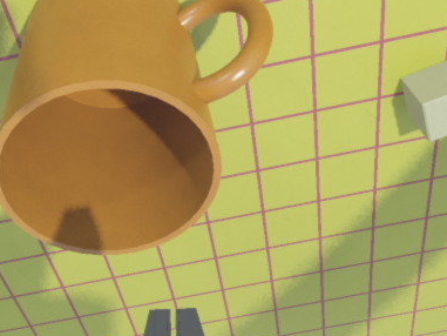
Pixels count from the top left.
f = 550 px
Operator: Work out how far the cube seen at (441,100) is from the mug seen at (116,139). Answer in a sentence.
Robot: The 3D distance between the cube seen at (441,100) and the mug seen at (116,139) comes to 6.9 in.
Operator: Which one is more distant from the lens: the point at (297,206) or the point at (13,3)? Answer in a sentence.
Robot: When the point at (297,206) and the point at (13,3) are compared by camera distance, the farther is the point at (297,206).
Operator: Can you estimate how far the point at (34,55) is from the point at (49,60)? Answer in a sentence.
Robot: Measured in 3D, the distance from the point at (49,60) to the point at (34,55) is 0.6 in.
